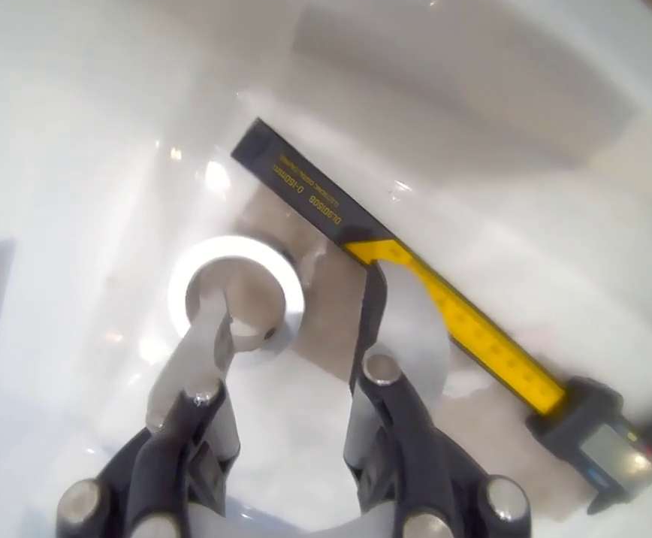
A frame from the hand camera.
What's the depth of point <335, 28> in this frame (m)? About 0.125 m.
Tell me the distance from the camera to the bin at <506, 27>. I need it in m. Approximately 0.128 m.
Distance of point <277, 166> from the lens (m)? It's about 0.126 m away.
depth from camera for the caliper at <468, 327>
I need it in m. Around 0.141 m.
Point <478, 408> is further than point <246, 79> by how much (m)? Around 0.031 m deeper.
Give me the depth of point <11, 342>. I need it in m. I'd say 0.145 m.
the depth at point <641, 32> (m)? Point <641, 32> sits about 0.132 m away.
